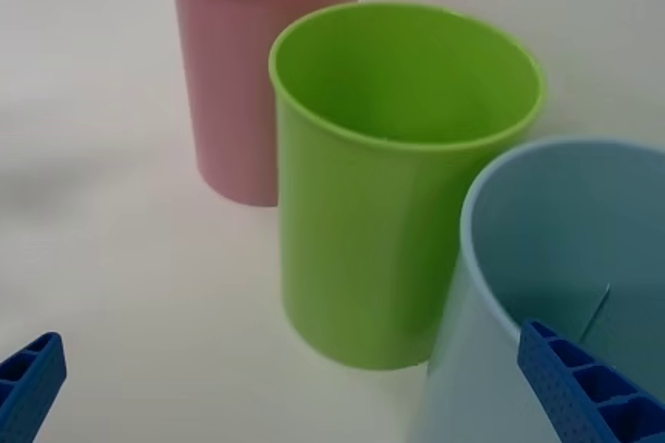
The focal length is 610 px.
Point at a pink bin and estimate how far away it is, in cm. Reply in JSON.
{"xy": [256, 53], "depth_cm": 46.2}
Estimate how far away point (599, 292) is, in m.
0.371
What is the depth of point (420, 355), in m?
0.464
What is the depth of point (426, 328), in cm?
44.0
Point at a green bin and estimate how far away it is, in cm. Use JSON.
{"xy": [395, 184], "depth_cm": 33.4}
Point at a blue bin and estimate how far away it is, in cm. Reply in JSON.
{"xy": [503, 431], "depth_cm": 26.9}
